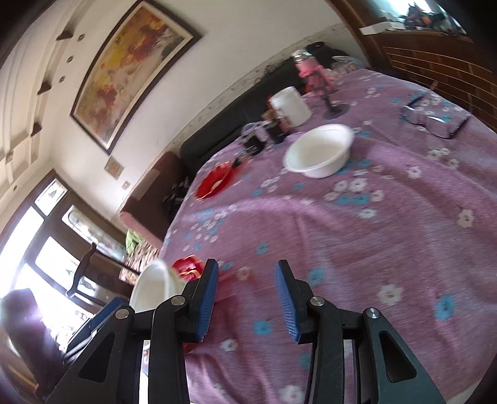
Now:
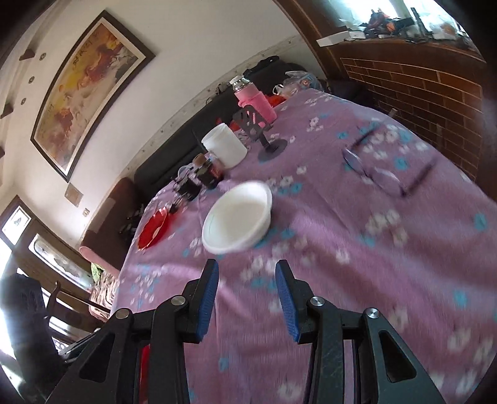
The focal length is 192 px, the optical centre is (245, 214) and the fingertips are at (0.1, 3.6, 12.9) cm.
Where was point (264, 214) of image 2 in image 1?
[346, 144]
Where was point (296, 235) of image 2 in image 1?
[372, 164]
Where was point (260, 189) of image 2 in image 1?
[339, 127]
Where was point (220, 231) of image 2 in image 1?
[304, 159]
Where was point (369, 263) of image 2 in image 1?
[437, 174]
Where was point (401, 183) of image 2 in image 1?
[447, 128]
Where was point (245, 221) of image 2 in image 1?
[328, 150]
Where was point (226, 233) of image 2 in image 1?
[311, 160]
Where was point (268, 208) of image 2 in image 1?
[349, 139]
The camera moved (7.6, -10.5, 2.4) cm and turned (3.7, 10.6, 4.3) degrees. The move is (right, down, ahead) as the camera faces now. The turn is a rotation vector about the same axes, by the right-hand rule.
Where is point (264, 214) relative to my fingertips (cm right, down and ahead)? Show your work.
In image 1: (346, 144)
Lens distortion: too large to triangulate
Depth ≈ 25.4 cm
Right of the camera = (x − centre x) × depth ÷ focal length = (264 − 245) × 25.4 ÷ 192 = 2.5 cm
Down from the camera = (y − centre y) × depth ÷ focal length = (214 − 214) × 25.4 ÷ 192 = 0.0 cm
From the fingertips = (right, down, depth) − fingertips = (2.5, 0.0, 25.4) − (0.1, 3.6, 12.9) = (2.4, -3.6, 12.5) cm
Between the fingers? no
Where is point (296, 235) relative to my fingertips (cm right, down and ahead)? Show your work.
In image 1: (372, 164)
Lens distortion: too large to triangulate
Depth ≈ 25.6 cm
Right of the camera ≈ 7.0 cm
Down from the camera ≈ 2.8 cm
From the fingertips = (right, down, depth) − fingertips = (7.0, 2.8, 25.6) − (0.1, 3.6, 12.9) = (6.9, -0.8, 12.7) cm
Between the fingers? no
